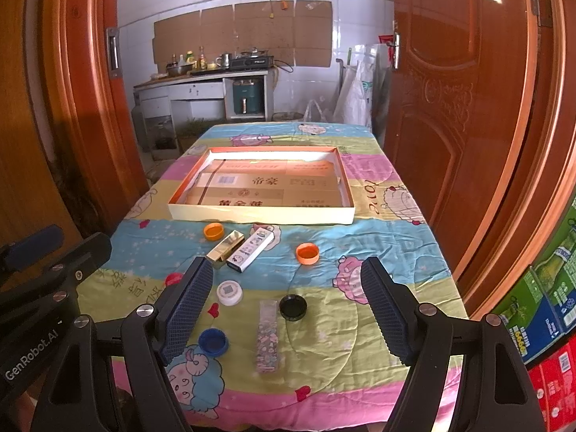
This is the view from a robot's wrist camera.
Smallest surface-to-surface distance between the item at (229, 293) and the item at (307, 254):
8.3cm
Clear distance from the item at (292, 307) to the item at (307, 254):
5.5cm
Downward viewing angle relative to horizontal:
39°
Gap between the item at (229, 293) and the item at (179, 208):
11.7cm
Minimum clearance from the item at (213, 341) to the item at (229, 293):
3.7cm
